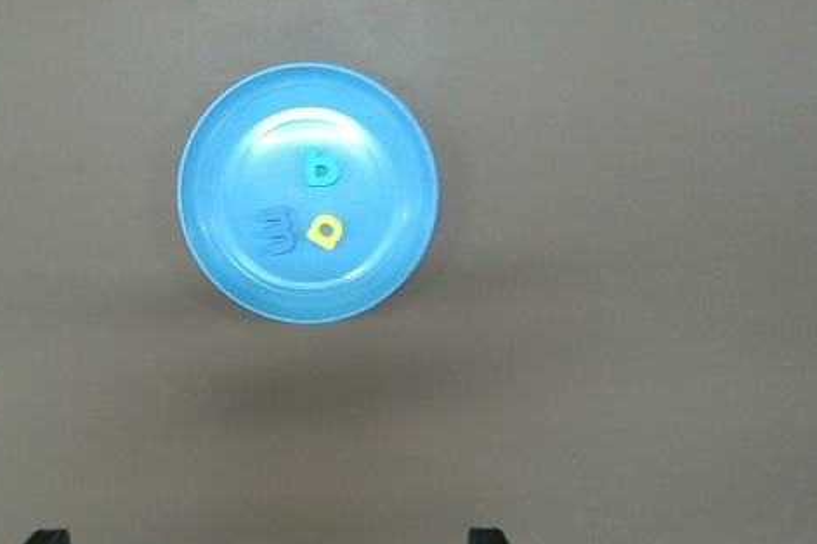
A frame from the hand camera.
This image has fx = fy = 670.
In this image, is the blue plate located at (240,163) narrower than 0.088 metres? Answer: no
